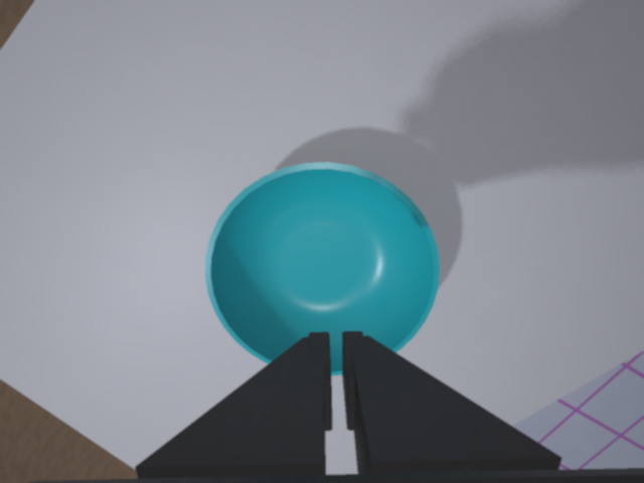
### if the hand moves 0.2 m straight ahead, does it still fall short of the bowl at (321, 261)
Answer yes or no.
No.

### Tell me the along-axis distance from the gripper's tips to point (128, 180).
Projected onto the approach axis, the distance from the fingertips to point (128, 180) comes to 0.104 m.

### Distance between end-effector fingertips and point (561, 379)?
Straight-line range from the fingertips to point (561, 379): 0.223 m.

